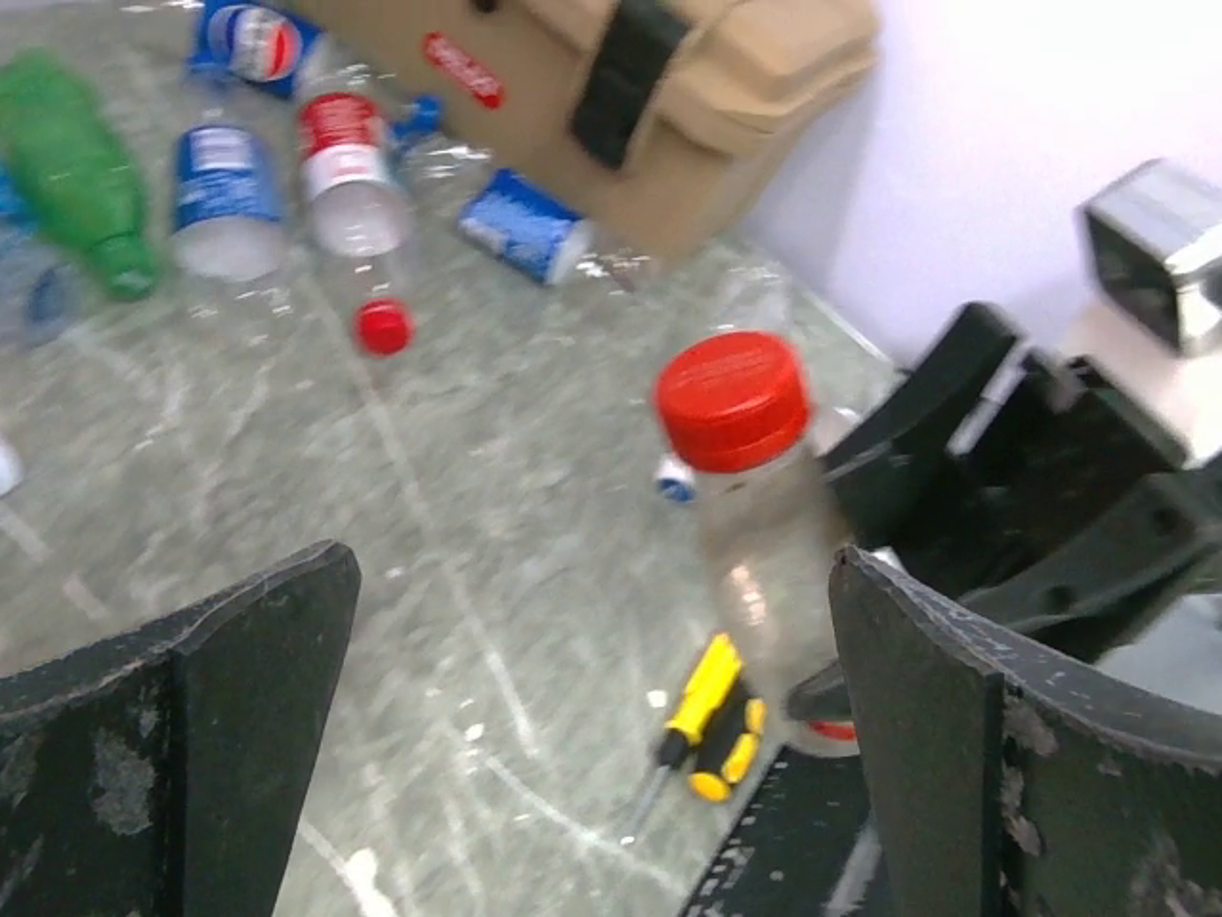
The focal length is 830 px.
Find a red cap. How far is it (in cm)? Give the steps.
Position in the image: (730, 390)
Edge pixels: (663, 425), (802, 379)
Size in the image = sqrt((802 - 663)^2 + (425 - 379)^2) = 146 px
True size: about 3.7 cm
Distance = focal length * true size / size in the image = 830 * 3.7 / 146 = 21.0 cm
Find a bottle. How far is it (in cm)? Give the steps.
Position in the image: (71, 167)
Edge pixels: (30, 200), (125, 148)
Size in the image = sqrt((125 - 30)^2 + (200 - 148)^2) = 108 px
True size: about 5.8 cm
Distance = focal length * true size / size in the image = 830 * 5.8 / 108 = 44.6 cm
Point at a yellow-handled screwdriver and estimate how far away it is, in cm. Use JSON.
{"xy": [713, 679], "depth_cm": 46.6}
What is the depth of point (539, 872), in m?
0.386
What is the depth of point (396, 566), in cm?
44.3
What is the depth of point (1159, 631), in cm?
69.1
